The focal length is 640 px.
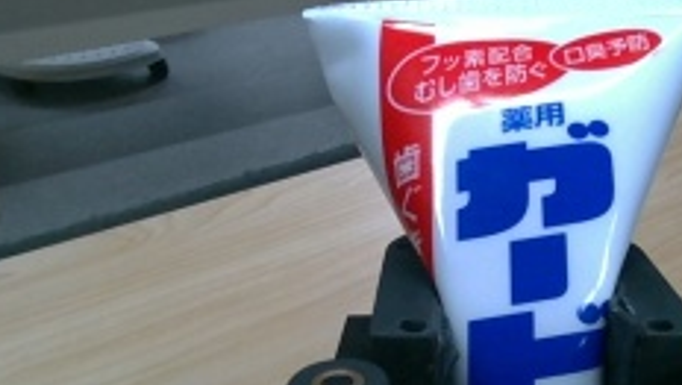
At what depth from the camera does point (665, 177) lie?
0.47 m

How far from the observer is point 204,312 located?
14.97 inches

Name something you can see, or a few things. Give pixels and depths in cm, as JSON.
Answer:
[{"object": "white toothpaste tube", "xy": [524, 260], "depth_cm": 8.0}]

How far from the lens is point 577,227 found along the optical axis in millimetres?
80

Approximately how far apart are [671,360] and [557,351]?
0.59 inches

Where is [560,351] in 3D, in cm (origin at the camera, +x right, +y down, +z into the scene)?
(2.9, 2.1, 8.0)

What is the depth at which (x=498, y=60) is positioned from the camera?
80mm

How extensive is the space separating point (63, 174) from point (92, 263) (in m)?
1.12

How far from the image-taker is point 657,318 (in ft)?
0.24

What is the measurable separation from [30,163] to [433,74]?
156.9cm

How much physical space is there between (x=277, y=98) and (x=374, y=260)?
1325 mm

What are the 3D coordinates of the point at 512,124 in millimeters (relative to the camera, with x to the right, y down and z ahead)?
(22, -9, 79)

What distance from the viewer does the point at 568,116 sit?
0.08 metres

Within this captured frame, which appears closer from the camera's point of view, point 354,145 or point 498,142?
point 498,142

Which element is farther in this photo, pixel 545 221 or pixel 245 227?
pixel 245 227

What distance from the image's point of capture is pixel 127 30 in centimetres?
129.9

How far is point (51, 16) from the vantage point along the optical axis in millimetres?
1237

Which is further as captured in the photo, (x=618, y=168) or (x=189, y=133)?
(x=189, y=133)
